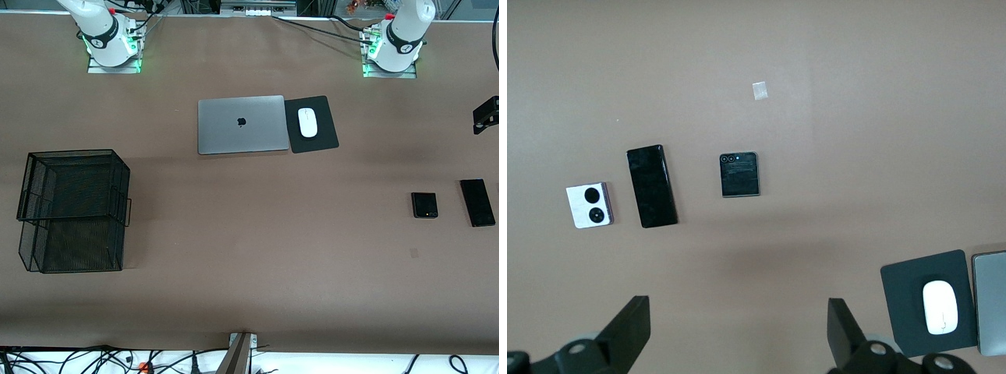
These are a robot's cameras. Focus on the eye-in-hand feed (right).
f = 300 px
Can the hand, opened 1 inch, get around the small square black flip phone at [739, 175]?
no

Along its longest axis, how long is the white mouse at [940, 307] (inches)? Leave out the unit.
4.2

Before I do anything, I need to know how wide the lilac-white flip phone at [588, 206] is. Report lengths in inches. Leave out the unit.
3.1

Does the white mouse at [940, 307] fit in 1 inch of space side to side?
no

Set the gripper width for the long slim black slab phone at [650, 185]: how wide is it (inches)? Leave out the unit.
2.9

